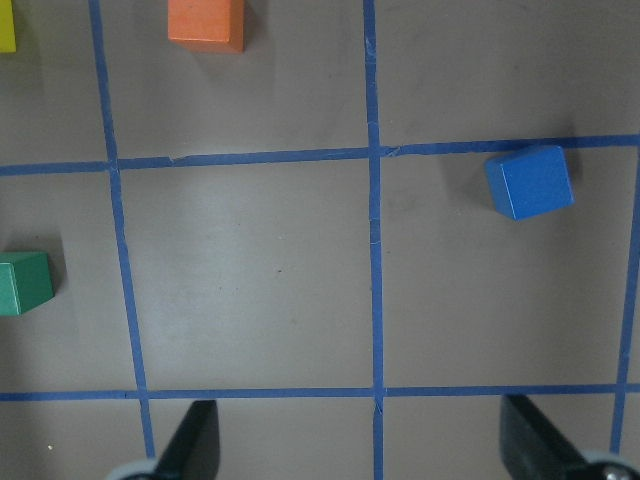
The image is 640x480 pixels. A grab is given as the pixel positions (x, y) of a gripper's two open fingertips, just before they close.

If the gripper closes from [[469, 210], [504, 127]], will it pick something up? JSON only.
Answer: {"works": false, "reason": "slips"}

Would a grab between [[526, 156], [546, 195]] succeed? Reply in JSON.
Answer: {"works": false, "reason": "too_narrow"}

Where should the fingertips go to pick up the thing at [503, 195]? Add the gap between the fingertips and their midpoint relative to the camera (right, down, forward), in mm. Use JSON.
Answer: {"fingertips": [[496, 219], [530, 136]], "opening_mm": 75, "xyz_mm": [164, -53, 398]}

